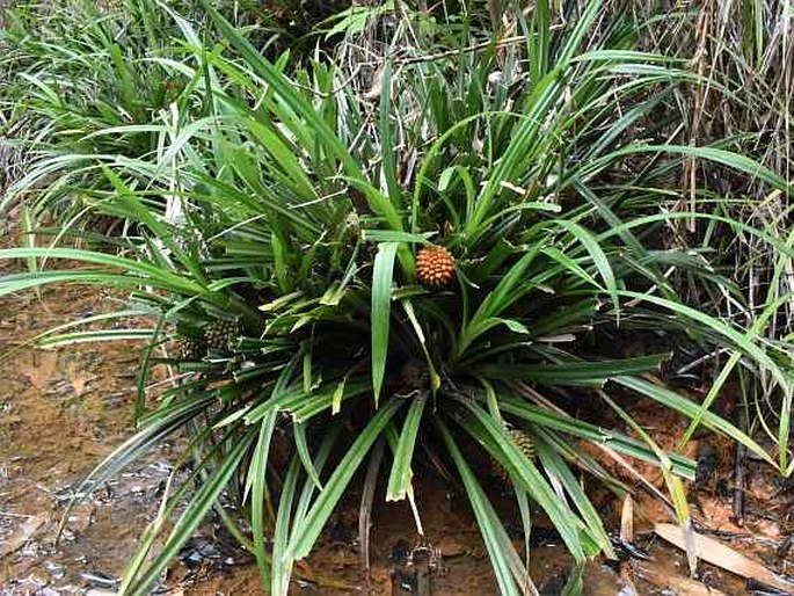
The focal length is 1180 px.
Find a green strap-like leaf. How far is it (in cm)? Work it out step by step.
Location: (381, 311)
Opposite edges: (376, 405), (385, 242)
Span in pixels = sqrt((385 - 376)**2 + (405 - 242)**2) = 163 px
True span ~ 27.2 cm
Distance = focal length * true span / span in pixels = 1180 * 27.2 / 163 = 196.9 cm
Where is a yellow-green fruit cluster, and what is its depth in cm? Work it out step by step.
Location: (522, 448)
Opposite edges: (497, 475), (527, 435)
Span in pixels = sqrt((527 - 497)**2 + (475 - 435)**2) = 50 px
True span ~ 9.1 cm
Distance = focal length * true span / span in pixels = 1180 * 9.1 / 50 = 214.8 cm
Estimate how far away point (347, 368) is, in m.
2.241
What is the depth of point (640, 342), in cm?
247.1
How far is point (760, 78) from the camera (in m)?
2.335
